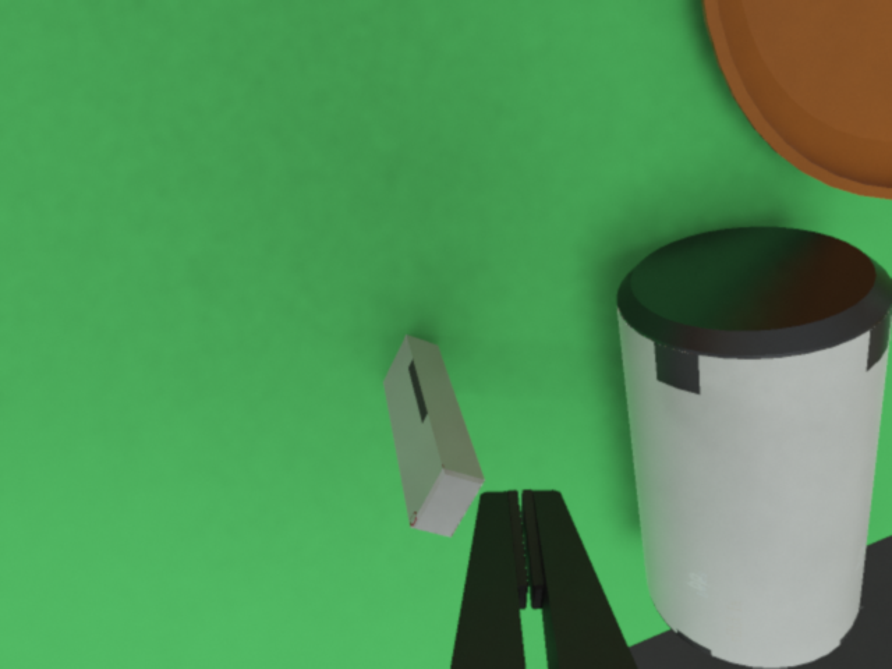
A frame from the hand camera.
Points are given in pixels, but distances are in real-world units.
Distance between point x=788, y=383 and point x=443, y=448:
0.080 meters
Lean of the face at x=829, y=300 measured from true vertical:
0°
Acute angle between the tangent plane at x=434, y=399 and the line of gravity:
0°
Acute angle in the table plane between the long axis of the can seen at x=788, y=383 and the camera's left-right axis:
78°
